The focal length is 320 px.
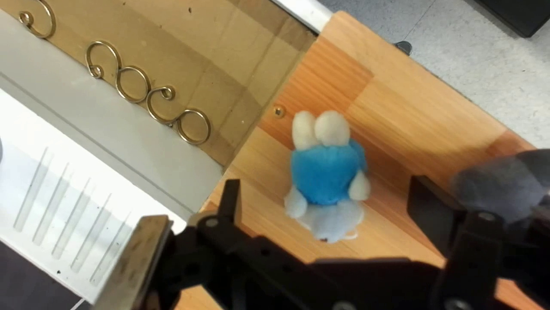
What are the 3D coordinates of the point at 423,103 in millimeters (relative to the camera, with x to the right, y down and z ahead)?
(79, -29, 170)

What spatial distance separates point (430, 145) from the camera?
176mm

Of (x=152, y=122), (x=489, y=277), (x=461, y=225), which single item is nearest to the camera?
(x=489, y=277)

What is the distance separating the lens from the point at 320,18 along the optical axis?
0.617 feet

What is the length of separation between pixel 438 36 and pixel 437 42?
13 millimetres

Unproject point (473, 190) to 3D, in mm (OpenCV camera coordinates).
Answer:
(93, 16, 149)

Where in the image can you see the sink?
[81, 107]

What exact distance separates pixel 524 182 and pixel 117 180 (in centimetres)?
23.4

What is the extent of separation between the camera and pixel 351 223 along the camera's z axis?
0.182 meters

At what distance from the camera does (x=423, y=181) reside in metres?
0.150

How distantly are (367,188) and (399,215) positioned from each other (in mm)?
33

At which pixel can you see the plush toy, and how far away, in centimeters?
(327, 172), 17.2 centimeters

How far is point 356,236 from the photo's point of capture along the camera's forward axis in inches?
7.86

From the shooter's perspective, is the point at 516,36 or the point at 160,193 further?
the point at 516,36

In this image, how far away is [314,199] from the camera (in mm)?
178

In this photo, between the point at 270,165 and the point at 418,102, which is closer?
the point at 418,102

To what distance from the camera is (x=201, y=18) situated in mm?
302

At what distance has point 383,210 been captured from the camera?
0.191m

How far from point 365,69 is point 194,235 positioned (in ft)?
0.404
